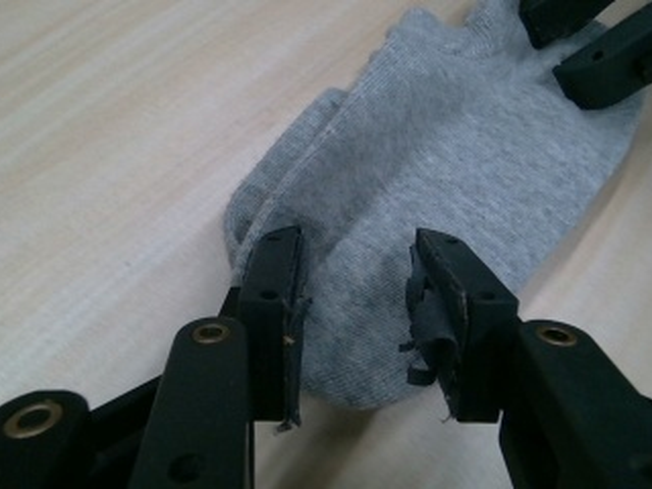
**Question:** is the surface at <508, 351> behind the surface at <33, 302> depth-wise
[1] Yes
[2] No
**Answer:** 2

**Question:** camera to the surface at <598, 58> distance pls
[1] 47 cm
[2] 14 cm
[3] 87 cm
[4] 25 cm
**Answer:** 2

**Question:** Which is farther out, the surface at <402, 459> or the surface at <145, 45>?
[1] the surface at <145, 45>
[2] the surface at <402, 459>
**Answer:** 1

**Question:** Along the viewing direction, how far away is the surface at <206, 327>?
[1] 4 cm
[2] 7 cm
**Answer:** 2

**Question:** distance the surface at <402, 459> and the surface at <33, 302>
[1] 23 cm
[2] 10 cm
[3] 15 cm
**Answer:** 2

**Question:** Is the surface at <282, 300> more distant from the camera than 20 cm?
[1] No
[2] Yes
**Answer:** 1

